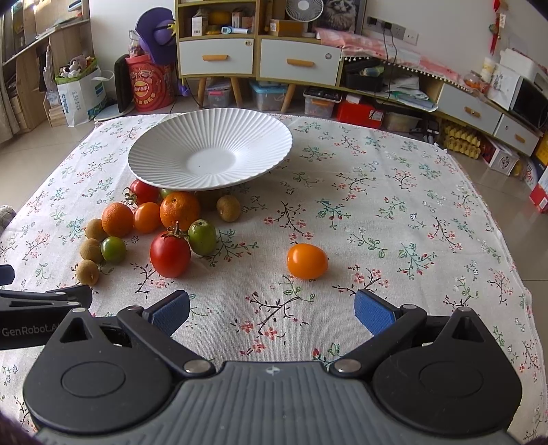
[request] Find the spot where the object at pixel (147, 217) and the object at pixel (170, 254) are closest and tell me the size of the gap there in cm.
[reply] 4.2 cm
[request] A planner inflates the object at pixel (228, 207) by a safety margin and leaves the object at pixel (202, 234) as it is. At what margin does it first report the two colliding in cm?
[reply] 2.8 cm
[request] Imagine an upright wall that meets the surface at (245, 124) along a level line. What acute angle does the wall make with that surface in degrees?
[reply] 64 deg
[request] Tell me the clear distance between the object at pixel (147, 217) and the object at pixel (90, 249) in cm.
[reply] 4.2 cm
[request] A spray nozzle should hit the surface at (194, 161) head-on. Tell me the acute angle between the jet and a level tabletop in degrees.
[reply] 86 deg
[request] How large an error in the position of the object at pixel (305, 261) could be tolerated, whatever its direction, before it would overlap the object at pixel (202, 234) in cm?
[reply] 6.5 cm
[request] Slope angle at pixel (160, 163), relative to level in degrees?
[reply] 26 deg
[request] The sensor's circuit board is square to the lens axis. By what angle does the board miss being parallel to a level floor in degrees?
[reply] 42 deg
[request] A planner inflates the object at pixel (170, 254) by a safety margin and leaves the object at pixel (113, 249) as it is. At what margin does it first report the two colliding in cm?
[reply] 4.2 cm
